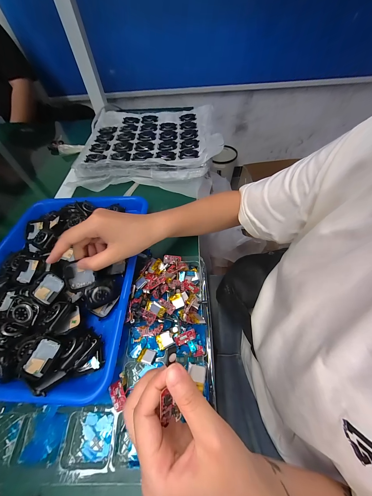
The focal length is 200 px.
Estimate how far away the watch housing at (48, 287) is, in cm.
27.6
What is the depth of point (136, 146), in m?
0.46
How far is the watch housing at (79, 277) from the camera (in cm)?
26.3
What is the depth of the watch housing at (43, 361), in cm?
22.9
